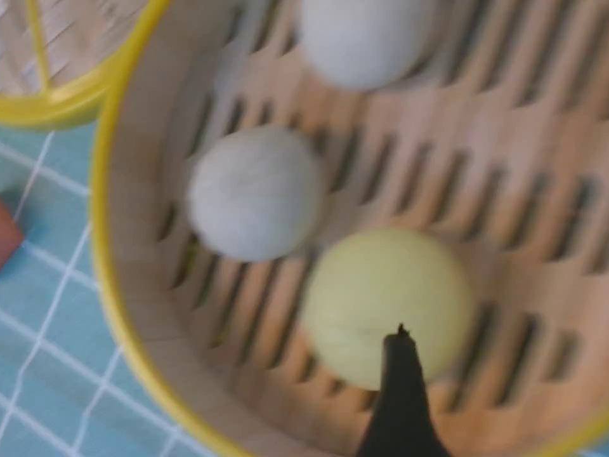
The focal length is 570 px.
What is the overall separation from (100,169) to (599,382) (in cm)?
19.6

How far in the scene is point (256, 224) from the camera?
200mm

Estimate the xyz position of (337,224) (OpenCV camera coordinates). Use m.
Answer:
(0.013, -0.002, 0.229)

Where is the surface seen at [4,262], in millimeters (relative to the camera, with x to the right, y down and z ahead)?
(-173, 20, 333)

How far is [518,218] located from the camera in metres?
0.205

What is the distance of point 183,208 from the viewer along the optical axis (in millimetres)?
246

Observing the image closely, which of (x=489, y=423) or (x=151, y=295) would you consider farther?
(x=151, y=295)

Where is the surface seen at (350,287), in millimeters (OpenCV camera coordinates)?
(15, 19, 188)

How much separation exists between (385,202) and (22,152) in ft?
0.754

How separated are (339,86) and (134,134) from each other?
8.6 centimetres

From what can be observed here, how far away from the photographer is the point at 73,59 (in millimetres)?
299

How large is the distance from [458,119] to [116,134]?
0.437ft

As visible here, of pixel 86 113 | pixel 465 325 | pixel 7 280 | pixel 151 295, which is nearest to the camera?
pixel 465 325

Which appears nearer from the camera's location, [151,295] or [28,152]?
[151,295]

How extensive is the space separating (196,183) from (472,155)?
0.334ft

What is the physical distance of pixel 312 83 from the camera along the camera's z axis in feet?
0.788

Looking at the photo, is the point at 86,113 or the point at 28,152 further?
the point at 28,152

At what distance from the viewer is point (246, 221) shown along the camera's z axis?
0.200 m

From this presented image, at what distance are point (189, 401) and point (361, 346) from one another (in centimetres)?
6.9

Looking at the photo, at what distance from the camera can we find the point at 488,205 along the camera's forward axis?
8.27 inches

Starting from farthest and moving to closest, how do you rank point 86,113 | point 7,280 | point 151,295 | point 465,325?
point 7,280 → point 86,113 → point 151,295 → point 465,325

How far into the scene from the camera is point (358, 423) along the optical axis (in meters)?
0.213

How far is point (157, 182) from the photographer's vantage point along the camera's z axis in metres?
0.249
